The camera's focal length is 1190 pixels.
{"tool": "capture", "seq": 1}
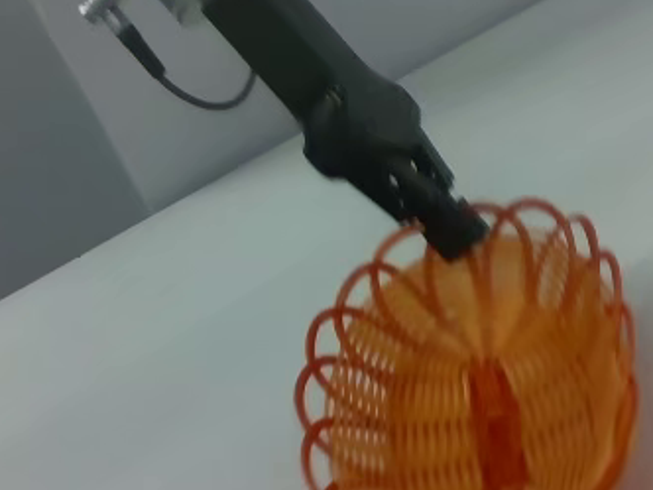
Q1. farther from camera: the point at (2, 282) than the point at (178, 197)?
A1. yep

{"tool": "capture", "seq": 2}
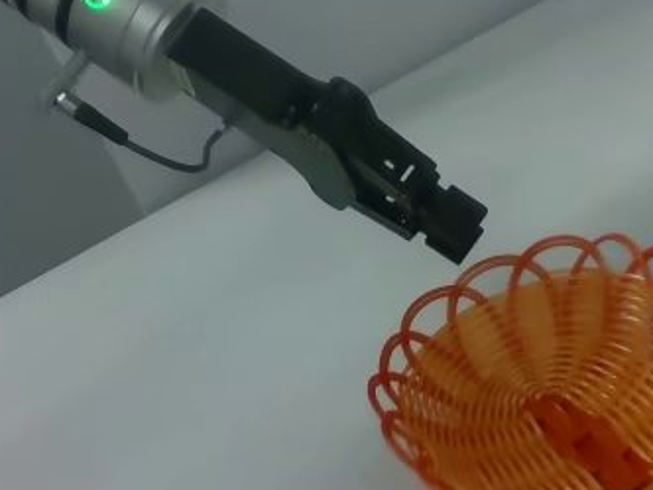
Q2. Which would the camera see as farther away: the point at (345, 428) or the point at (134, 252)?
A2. the point at (134, 252)

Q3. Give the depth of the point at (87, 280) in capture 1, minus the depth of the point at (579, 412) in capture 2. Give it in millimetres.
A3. 420 mm

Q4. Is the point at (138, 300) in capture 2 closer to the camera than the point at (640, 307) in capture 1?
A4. nope

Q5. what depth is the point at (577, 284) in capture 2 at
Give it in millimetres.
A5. approximately 509 mm

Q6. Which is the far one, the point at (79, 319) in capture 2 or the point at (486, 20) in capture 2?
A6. the point at (486, 20) in capture 2

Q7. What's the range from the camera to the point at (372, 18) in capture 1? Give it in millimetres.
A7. approximately 972 mm

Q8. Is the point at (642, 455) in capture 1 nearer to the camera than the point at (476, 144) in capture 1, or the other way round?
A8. the point at (642, 455) in capture 1

